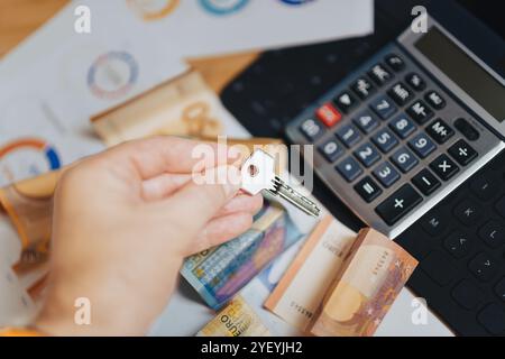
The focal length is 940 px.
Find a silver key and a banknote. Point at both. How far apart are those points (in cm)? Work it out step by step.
Silver key: pixel (272, 183), depth ~ 57.0 cm
Banknote: pixel (240, 256), depth ~ 60.0 cm
Offset across the image ~ 5.1 cm
Depth offset = 60.0 - 57.0 = 3.0 cm
Distance = sqrt(offset across the image**2 + depth offset**2) = sqrt(5.1**2 + 3.0**2) = 5.9 cm
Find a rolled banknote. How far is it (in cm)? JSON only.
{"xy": [164, 112], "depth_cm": 65.3}
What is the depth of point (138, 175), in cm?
55.2
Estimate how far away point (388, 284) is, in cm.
58.1
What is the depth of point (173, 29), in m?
0.684
